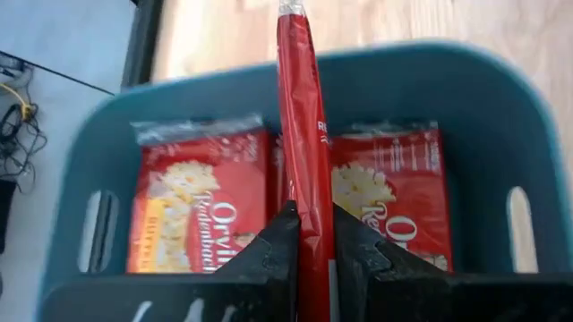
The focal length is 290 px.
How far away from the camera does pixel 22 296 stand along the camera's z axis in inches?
56.65

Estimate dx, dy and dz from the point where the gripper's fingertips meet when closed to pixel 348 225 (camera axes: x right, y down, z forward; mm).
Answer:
(7, -2, -29)

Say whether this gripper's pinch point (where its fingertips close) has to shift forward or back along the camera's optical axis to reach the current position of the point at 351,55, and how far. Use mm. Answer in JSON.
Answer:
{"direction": "forward", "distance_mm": 32}

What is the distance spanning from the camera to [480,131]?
6.02 inches

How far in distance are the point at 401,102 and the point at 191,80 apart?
0.125 m

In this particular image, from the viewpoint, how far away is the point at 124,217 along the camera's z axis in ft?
0.731

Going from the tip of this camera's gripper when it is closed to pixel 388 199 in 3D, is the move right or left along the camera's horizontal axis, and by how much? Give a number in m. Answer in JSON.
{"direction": "right", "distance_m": 0.044}

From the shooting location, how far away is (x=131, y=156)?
0.225m

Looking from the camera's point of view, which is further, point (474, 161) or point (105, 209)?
point (105, 209)

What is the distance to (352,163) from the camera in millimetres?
170

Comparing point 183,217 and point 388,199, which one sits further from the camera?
point 183,217

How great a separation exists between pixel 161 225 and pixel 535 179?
21.0 cm

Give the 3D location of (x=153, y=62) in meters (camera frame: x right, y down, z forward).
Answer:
(-0.169, -0.128, 0.361)

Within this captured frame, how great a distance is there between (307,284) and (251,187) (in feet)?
0.392

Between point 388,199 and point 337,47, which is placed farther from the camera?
point 337,47

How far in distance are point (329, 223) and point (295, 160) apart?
0.022 m

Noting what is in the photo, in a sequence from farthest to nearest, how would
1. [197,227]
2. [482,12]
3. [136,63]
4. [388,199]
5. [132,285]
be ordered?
[136,63], [482,12], [197,227], [388,199], [132,285]

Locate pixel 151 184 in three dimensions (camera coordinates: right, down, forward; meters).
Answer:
(-0.100, 0.015, 0.212)

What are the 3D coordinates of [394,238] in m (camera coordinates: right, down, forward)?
(0.056, 0.039, 0.153)

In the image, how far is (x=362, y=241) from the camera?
7.1cm

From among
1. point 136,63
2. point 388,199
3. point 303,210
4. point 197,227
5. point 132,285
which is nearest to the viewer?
point 132,285

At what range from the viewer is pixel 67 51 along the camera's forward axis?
203.3 cm

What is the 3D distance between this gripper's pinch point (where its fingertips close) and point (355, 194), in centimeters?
6.1

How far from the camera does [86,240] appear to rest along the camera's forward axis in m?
0.201

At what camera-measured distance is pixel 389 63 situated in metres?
0.142

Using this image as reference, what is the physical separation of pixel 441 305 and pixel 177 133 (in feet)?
0.681

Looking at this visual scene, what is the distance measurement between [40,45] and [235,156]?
9.314 feet
